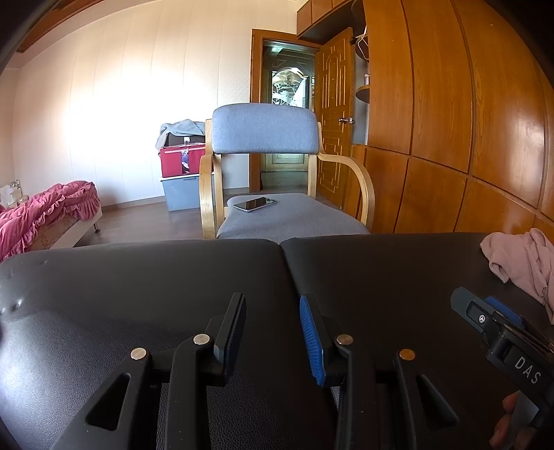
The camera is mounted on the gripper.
Can you tell if pixel 313,225 is closer to the camera than pixel 117,202?
Answer: Yes
Checking: how far is pixel 290,334 from my camera right now?
Answer: Looks like 7.8 inches.
What's the camera depth reading for pixel 265,257?
Answer: Around 12.6 inches.
In this picture, how far from the camera is pixel 393,117?
Answer: Estimated at 37.5 inches.
How far is pixel 229,105 from where the picture was taken?
Answer: Estimated at 29.7 inches.
Checking: how far is pixel 393,117 from pixel 141,119?
Answer: 94.6 inches
